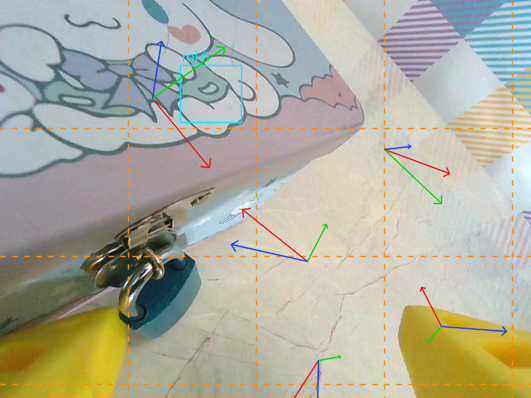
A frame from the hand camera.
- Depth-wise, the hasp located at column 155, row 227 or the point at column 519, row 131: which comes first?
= hasp located at column 155, row 227
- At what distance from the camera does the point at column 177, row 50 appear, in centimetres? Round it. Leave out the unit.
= 8
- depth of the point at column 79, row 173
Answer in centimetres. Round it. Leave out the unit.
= 5
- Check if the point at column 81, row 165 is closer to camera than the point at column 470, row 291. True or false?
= True
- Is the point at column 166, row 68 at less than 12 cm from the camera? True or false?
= True
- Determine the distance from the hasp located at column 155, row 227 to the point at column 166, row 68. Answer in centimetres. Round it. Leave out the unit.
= 4
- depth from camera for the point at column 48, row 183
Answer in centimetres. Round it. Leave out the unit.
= 5
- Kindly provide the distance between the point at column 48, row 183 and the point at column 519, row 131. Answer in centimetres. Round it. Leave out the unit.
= 60
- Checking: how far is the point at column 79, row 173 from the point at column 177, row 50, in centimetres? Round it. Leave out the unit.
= 4
